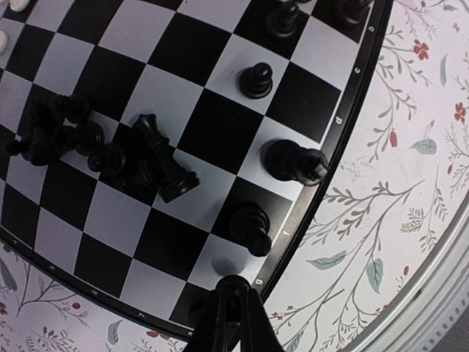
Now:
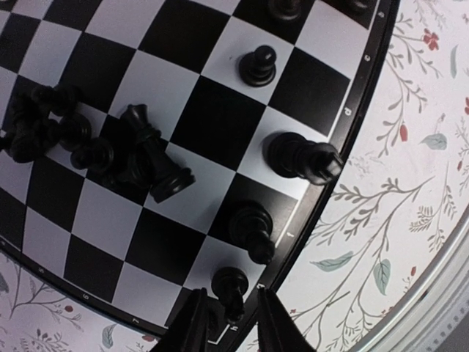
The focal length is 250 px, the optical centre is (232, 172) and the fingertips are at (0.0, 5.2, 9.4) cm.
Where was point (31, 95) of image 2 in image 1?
[49, 103]
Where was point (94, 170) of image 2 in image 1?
[106, 173]
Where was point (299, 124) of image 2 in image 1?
[293, 132]
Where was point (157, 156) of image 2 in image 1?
[166, 161]
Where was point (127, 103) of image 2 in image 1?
[137, 113]
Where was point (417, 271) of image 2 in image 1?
[410, 271]
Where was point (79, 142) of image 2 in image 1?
[93, 147]
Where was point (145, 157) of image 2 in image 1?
[154, 161]
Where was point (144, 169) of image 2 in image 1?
[154, 172]
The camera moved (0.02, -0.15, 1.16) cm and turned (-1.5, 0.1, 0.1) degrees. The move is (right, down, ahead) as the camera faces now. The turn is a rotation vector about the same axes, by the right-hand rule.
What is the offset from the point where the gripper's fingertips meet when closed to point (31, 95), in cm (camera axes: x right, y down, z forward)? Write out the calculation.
In image 1: (49, 103)
Lens distortion: too large to triangulate
Depth by eye ≈ 7.4 cm
Right of the camera ≈ -8.0 cm
Down from the camera ≈ -3.1 cm
Offset = (right, down, depth) − fingertips = (-8.0, -3.1, 7.4) − (0.0, 5.2, 9.4) = (-8.0, -8.3, -2.0) cm
If I closed now, would that point be between the fingertips? no
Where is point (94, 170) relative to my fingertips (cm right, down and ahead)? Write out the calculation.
In image 1: (106, 173)
Lens distortion: too large to triangulate
Depth by eye ≈ 9.8 cm
Right of the camera ≈ -6.0 cm
Down from the camera ≈ -0.1 cm
Offset = (right, down, depth) − fingertips = (-6.0, -0.1, 9.8) − (0.0, 5.2, 9.4) = (-6.0, -5.3, 0.4) cm
If I closed now, would that point be between the fingertips? no
